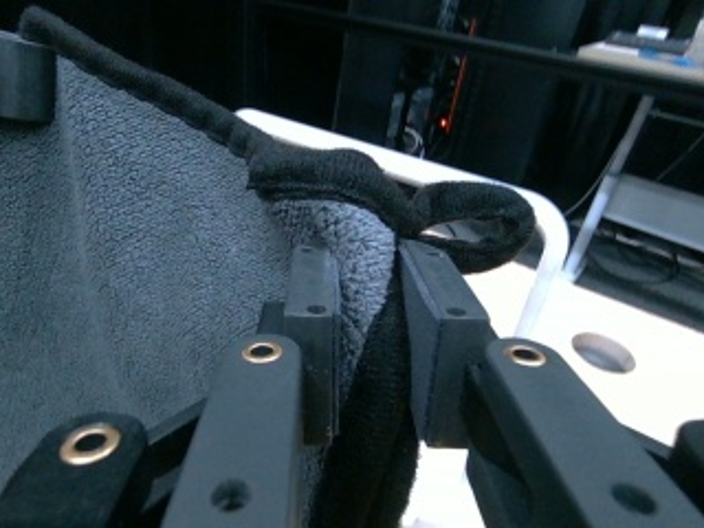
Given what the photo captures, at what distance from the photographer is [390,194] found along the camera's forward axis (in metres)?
0.108

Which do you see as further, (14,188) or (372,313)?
(14,188)

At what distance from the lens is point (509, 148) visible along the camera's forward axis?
1.604 metres

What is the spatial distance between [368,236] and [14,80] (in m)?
0.122

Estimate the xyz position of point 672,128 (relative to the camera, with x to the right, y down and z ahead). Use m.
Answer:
(1.026, -0.435, 1.582)

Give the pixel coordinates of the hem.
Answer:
(513, 229)

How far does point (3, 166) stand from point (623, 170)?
1.637 m

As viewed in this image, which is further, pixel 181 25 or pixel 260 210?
pixel 181 25

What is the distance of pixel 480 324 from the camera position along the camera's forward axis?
75mm

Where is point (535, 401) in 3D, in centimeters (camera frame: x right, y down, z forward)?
(2.3, 1.7, 6.1)

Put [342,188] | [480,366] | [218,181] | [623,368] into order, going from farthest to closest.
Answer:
[623,368]
[218,181]
[342,188]
[480,366]

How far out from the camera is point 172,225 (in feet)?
0.478

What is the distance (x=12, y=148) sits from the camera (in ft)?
0.485

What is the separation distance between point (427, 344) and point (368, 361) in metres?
0.016

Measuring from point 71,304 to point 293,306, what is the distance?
11.2 cm

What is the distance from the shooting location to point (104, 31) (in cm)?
119.2

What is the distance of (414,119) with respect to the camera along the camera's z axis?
1.938m

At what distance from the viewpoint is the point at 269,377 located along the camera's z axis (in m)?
0.063
